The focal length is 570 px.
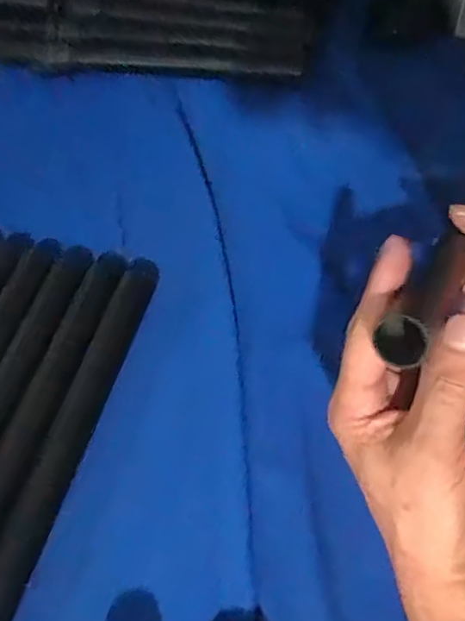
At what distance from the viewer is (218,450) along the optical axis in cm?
36.1

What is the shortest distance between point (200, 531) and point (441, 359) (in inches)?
6.99

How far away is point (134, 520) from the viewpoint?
0.349m

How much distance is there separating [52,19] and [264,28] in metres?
0.213

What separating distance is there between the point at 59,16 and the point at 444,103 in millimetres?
384

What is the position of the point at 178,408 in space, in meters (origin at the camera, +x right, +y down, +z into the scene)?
(-0.034, 0.064, 0.383)

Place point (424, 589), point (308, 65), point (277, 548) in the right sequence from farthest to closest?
point (308, 65)
point (277, 548)
point (424, 589)

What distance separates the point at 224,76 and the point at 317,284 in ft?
0.776

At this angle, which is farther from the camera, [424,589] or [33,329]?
[33,329]

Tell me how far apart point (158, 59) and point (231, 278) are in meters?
0.251

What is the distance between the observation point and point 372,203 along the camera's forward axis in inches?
17.04

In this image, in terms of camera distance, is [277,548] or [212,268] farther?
[212,268]

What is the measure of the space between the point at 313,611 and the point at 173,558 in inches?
3.19

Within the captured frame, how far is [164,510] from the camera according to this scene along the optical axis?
1.142 ft

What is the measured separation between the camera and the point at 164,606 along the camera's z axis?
31.2 cm

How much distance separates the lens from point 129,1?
562mm

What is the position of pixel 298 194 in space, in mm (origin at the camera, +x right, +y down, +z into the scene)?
(53, -93, 448)

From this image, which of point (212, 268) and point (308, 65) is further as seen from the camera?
point (308, 65)

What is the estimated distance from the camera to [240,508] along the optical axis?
338 millimetres

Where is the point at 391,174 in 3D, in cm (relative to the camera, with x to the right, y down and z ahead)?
(12.7, -10.8, 44.0)

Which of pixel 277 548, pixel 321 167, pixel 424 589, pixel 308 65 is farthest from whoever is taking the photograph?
pixel 308 65

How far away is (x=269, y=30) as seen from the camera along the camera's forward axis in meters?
0.533

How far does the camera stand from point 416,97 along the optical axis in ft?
1.552
